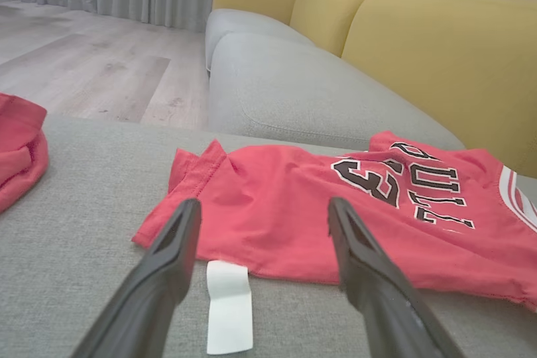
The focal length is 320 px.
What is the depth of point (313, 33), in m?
1.97
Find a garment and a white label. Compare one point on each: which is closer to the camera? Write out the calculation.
Garment: pixel (296, 213), depth ≈ 25.4 cm
White label: pixel (230, 304), depth ≈ 19.1 cm
Comparison: 19.1 < 25.4
Answer: white label
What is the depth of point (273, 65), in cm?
87.3
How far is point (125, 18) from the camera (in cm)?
320.1
